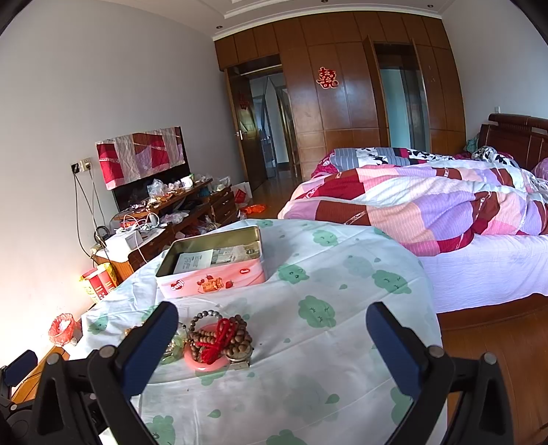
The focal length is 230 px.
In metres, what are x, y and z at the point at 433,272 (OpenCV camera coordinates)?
(0.521, 0.152, 0.592)

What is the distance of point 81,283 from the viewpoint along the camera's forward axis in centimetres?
103.8

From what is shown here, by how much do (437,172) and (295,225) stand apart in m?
0.810

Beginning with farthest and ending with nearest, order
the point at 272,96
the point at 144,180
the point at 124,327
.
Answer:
the point at 272,96
the point at 144,180
the point at 124,327

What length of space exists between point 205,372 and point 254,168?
3.660 m

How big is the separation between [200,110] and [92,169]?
1.654 metres

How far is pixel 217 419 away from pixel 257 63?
390.3 cm

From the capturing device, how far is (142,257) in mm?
1171

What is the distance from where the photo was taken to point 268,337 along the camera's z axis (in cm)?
25.7

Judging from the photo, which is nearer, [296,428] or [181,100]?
[296,428]

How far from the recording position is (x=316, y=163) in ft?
10.480

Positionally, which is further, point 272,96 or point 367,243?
point 272,96

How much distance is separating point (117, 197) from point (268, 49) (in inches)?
113.37

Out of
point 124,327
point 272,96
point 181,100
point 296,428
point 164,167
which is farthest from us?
point 272,96

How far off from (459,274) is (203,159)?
2.615 metres

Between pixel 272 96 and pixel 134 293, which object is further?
pixel 272 96

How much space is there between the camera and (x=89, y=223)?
1.197 m

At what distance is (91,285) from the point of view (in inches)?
40.58

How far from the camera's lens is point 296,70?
2.668 meters

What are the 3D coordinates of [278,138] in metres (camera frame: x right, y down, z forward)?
(0.092, -1.690, 4.308)

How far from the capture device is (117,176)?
1.294m

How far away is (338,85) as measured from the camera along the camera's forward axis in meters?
2.600

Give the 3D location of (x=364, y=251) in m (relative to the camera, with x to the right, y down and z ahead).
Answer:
(0.163, 0.051, 0.383)
